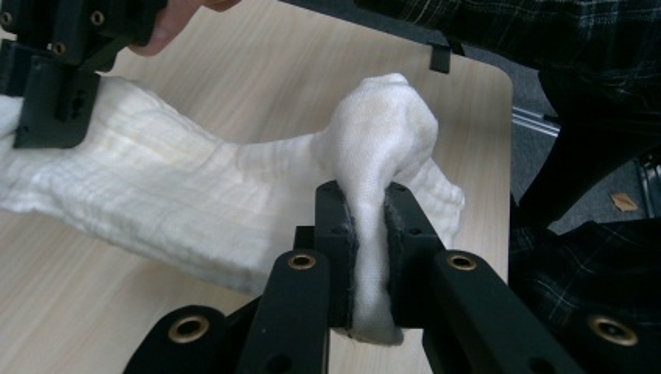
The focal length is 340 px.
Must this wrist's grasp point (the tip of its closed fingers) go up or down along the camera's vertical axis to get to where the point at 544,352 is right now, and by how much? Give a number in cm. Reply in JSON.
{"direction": "down", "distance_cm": 1.7}

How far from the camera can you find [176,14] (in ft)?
0.482

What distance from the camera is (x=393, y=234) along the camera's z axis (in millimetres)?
84

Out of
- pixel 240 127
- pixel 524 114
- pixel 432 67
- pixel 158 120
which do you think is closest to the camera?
pixel 158 120

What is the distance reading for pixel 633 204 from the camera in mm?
1162

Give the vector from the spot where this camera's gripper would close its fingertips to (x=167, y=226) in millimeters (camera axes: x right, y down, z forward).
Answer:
(-78, 9, 28)

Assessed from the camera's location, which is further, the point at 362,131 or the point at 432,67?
the point at 432,67

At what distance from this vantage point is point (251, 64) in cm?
34.1

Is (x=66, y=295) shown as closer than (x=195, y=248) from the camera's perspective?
No

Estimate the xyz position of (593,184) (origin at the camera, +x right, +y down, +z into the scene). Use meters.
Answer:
(0.339, -0.003, 0.433)

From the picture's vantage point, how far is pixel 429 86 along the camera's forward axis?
356mm

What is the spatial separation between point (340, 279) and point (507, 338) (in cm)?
3.8

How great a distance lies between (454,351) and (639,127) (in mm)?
391

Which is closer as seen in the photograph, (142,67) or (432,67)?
(142,67)

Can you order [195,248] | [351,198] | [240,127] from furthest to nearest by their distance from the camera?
1. [240,127]
2. [195,248]
3. [351,198]

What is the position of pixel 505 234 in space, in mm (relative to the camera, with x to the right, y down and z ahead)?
(144, 39, 277)

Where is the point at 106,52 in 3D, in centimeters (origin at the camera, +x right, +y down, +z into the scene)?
(-9.1, -5.5, 13.7)

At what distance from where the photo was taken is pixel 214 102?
311mm

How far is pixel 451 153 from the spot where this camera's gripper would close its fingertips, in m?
0.228

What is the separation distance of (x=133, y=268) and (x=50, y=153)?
0.350 ft

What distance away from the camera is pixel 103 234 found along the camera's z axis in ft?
0.480

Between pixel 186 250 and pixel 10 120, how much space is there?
0.088 m

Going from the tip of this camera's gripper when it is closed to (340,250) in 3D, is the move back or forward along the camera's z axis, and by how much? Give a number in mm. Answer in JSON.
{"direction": "back", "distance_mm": 35}

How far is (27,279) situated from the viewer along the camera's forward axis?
0.217m

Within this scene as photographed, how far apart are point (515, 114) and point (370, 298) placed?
140.3cm

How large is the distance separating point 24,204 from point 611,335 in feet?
0.651

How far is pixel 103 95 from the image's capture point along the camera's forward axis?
0.158m
